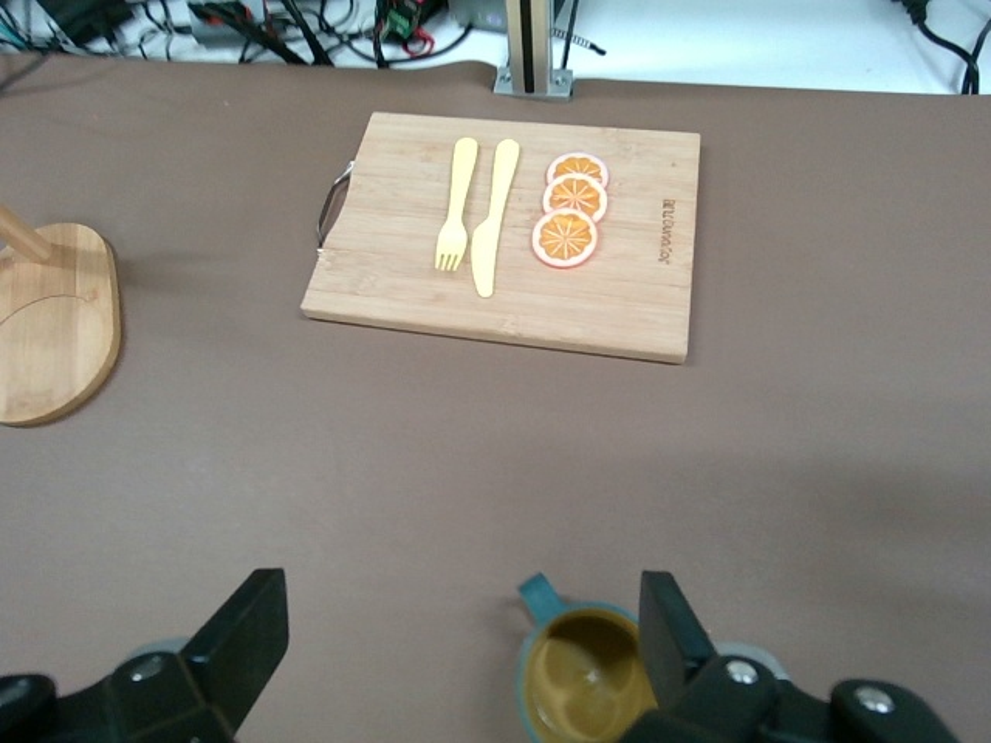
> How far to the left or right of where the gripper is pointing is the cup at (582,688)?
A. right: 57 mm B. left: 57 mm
A.
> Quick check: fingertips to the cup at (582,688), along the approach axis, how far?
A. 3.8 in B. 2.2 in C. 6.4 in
C.
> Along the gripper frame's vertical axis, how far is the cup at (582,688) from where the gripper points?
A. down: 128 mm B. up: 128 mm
A.
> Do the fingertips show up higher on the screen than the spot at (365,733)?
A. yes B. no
A.
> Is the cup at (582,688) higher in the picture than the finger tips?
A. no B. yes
A.
